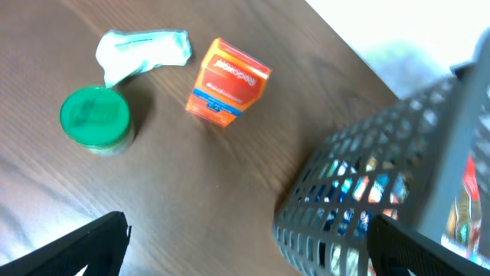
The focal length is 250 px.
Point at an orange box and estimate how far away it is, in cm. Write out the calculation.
Position in the image: (228, 81)
Edge pixels: (199, 72), (255, 100)
Span in the image = sqrt((255 - 199)^2 + (100 - 72)^2) = 63 px
True span ≈ 7.1 cm
Depth = focal length * true span / span in the image = 250 * 7.1 / 63 = 28.2 cm
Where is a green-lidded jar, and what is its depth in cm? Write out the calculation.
Position in the image: (95, 117)
Edge pixels: (82, 146), (117, 92)
Span in the image = sqrt((117 - 82)^2 + (146 - 92)^2) = 64 px
True span ≈ 6.7 cm
Depth = focal length * true span / span in the image = 250 * 6.7 / 64 = 26.2 cm
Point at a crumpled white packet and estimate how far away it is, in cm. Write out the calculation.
Position in the image: (142, 50)
Edge pixels: (98, 62), (188, 35)
Span in the image = sqrt((188 - 98)^2 + (62 - 35)^2) = 94 px
True span ≈ 13.2 cm
Depth = focal length * true span / span in the image = 250 * 13.2 / 94 = 35.1 cm
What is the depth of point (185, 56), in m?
0.38
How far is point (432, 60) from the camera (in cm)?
44.2
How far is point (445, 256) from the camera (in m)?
0.06
